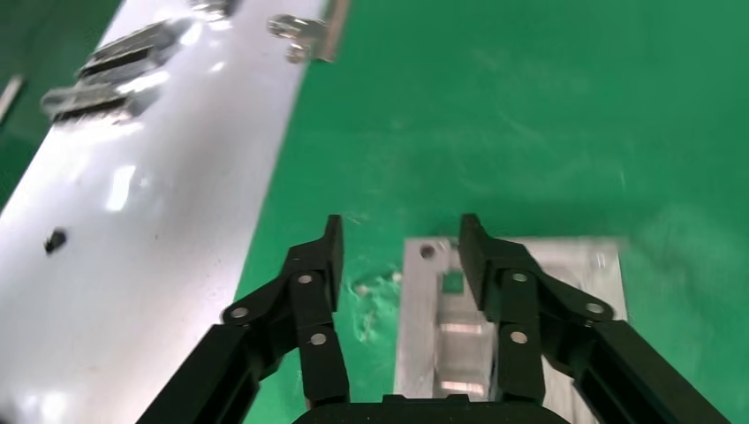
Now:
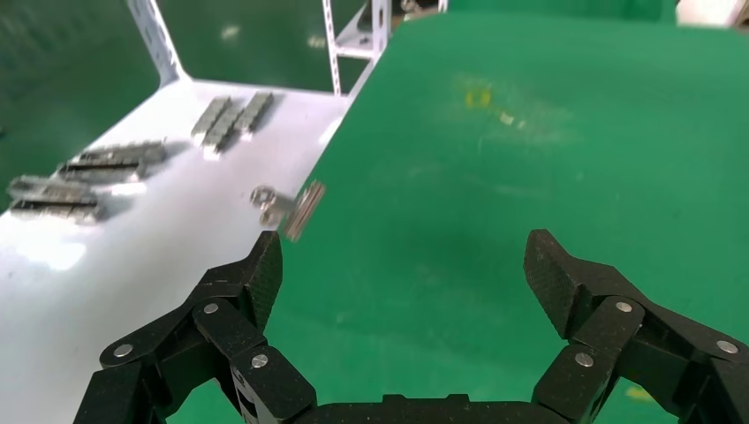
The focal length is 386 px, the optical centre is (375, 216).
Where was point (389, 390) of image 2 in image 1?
[466, 180]
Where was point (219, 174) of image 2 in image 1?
[235, 39]
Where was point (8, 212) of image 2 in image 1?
[52, 127]
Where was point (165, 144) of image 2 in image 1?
[169, 24]
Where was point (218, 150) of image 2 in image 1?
[226, 15]
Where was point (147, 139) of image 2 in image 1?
[147, 24]
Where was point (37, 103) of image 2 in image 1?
[43, 43]
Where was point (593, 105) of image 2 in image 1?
out of view
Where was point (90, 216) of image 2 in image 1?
[125, 113]
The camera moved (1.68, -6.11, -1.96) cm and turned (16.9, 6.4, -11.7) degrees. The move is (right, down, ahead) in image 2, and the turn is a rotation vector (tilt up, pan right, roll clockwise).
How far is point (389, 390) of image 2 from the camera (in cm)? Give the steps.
In image 1: (466, 180)
Lens distortion: small
Without the rotation = (466, 180) rotated by (-16.9, -6.4, 11.7) degrees = (417, 309)
Parallax in y = 309 - 390 = -81 px
Pixels from centre = 309 - 216 = 93 px
Depth = (focal length * move down - pixels from centre * move ahead) / parallax = (386 * (-6.11) - 93 * (-1.96)) / (-81) = (-2358.46 - (-182.28)) / (-81) = -2176.18 / (-81) = 26.9 cm
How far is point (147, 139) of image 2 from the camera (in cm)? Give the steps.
In image 1: (147, 24)
Lens distortion: small
Without the rotation = (147, 24) rotated by (-16.9, -6.4, 11.7) degrees = (147, 100)
Parallax in y = 100 - 139 = -39 px
Pixels from centre = 100 - 216 = -116 px
Depth = (focal length * move down - pixels from centre * move ahead) / parallax = (386 * (-6.11) - (-116) * (-1.96)) / (-39) = (-2358.46 - 227.36) / (-39) = -2585.82 / (-39) = 66.3 cm
